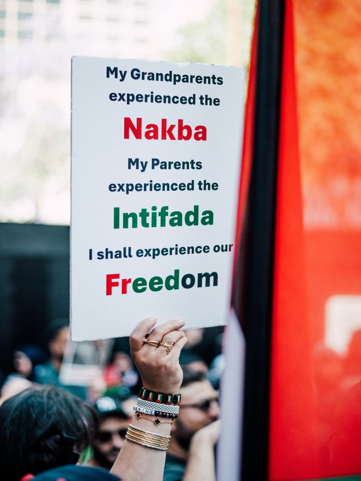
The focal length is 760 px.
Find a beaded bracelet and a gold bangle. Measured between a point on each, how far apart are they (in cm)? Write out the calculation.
Beaded bracelet: at (154, 412), depth ≈ 113.6 cm
Gold bangle: at (147, 438), depth ≈ 112.4 cm
Gap across the image ≈ 3.7 cm
Depth gap = 113.6 - 112.4 = 1.2 cm
Total distance = sqrt(gap across the image^2 + depth gap^2) = sqrt(3.7^2 + 1.2^2) = 3.9 cm
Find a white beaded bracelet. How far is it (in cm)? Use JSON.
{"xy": [158, 406], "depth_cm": 114.1}
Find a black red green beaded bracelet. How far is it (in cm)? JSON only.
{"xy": [160, 397], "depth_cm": 114.7}
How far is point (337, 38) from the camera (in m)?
1.28
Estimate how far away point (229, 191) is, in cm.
129.6
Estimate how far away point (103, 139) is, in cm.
119.1
